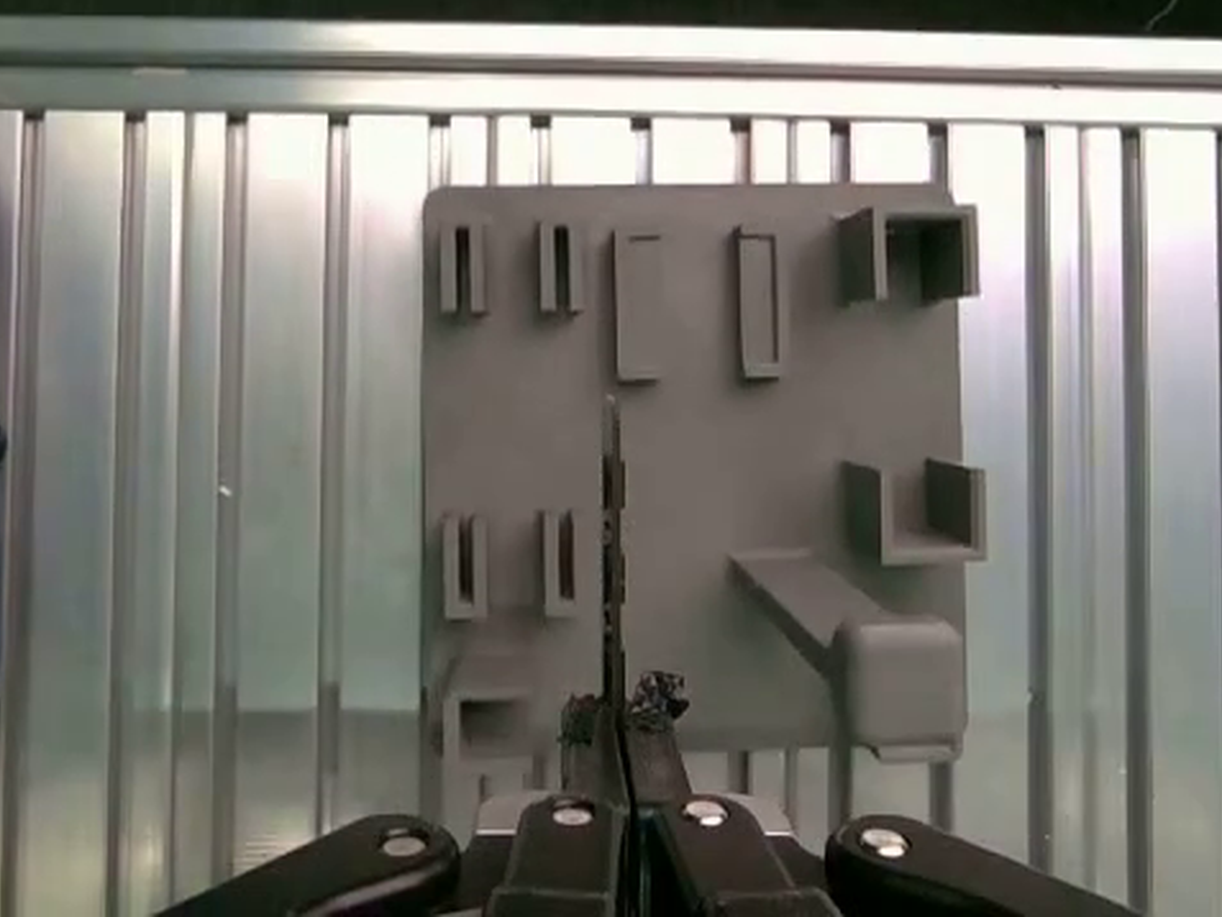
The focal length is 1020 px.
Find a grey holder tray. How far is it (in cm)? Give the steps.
Pixel: (767, 329)
Opposite edges: (700, 189), (704, 750)
Size in the image = √((704 - 700)² + (750 - 189)²) = 561 px
Physical size ≈ 21.5 cm
Distance = focal length · physical size / size in the image = 1020 · 21.5 / 561 = 39.1 cm
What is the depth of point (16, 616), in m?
0.39
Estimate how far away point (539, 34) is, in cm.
39.8
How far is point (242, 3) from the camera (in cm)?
116.6
